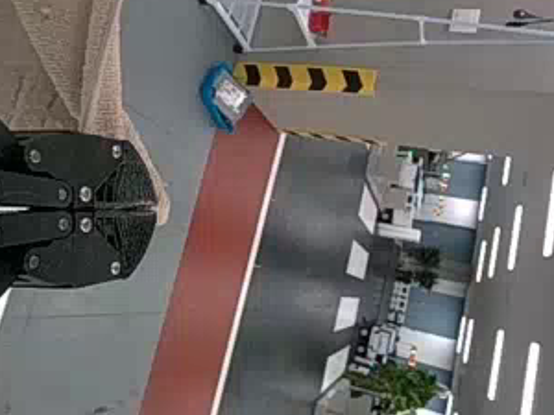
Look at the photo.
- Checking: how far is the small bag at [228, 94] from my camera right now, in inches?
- About 80.8 in
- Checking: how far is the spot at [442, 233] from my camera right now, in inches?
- About 533.0 in
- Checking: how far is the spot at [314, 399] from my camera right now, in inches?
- About 225.4 in
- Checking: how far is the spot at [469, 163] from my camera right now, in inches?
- About 528.9 in
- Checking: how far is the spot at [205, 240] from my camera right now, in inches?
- About 91.1 in
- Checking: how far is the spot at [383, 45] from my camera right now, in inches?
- About 72.3 in
